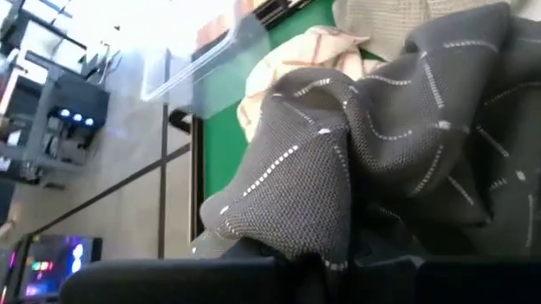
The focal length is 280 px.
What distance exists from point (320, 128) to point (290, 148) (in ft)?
0.037

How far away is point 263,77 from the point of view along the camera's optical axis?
0.490 metres

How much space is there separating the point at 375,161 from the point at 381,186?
12 millimetres

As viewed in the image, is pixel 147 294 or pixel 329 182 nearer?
pixel 147 294

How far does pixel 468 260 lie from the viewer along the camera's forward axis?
3.5 cm

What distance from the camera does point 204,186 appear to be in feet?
2.069

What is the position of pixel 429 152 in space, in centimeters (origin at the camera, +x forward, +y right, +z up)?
(8.9, 5.1, 0.0)

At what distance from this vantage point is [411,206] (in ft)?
0.355

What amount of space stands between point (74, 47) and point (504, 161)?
4067 mm

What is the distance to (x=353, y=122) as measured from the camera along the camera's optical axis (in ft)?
0.298

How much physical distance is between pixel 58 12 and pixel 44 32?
0.278 meters

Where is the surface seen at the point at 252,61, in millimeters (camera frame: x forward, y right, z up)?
(584, -37, 188)

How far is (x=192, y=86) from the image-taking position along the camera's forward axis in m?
0.622

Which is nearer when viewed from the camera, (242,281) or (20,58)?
(242,281)

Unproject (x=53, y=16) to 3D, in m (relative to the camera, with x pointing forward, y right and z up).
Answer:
(3.079, -2.393, 1.500)

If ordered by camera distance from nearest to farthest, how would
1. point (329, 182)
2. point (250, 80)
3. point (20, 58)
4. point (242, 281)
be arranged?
point (242, 281), point (329, 182), point (250, 80), point (20, 58)

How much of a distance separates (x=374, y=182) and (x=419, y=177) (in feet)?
0.047

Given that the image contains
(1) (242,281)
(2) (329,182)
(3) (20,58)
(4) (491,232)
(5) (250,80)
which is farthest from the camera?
(3) (20,58)

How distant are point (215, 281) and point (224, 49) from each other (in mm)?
563

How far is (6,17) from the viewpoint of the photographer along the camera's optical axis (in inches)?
111.69

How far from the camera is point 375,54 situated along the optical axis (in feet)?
1.494

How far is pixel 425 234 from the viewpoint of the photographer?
0.371 ft

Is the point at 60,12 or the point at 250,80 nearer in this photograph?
the point at 250,80
